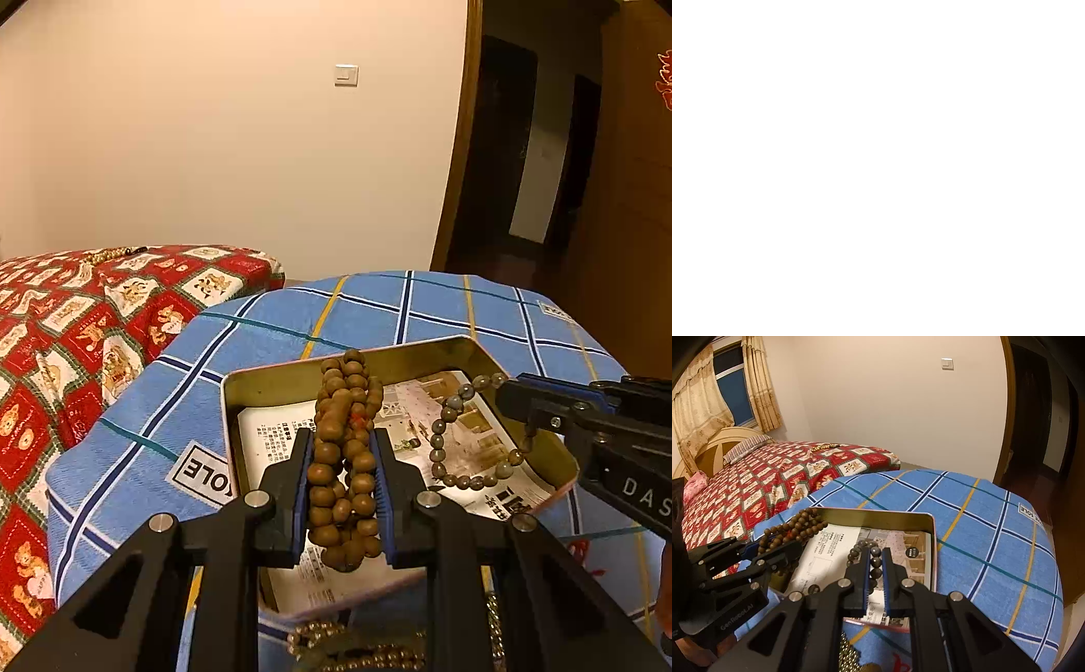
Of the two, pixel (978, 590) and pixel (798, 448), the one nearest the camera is pixel (978, 590).
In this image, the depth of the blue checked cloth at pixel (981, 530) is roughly 0.21 meters.
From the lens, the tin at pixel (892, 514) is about 0.22 meters away.
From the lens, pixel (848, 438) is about 1.69 meters away.
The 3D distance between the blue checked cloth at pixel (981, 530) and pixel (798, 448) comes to 0.89 meters.
